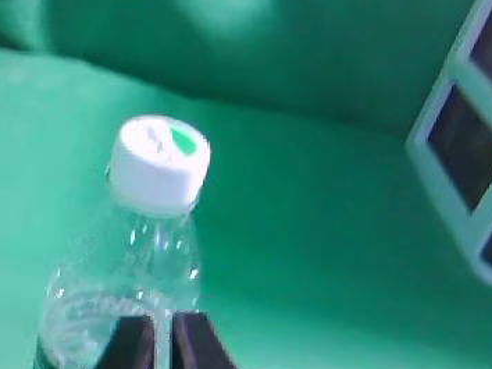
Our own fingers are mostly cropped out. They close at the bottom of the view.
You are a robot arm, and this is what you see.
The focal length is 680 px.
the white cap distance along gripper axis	105 millimetres.
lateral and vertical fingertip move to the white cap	1 millimetre to the left, then 1 millimetre up.
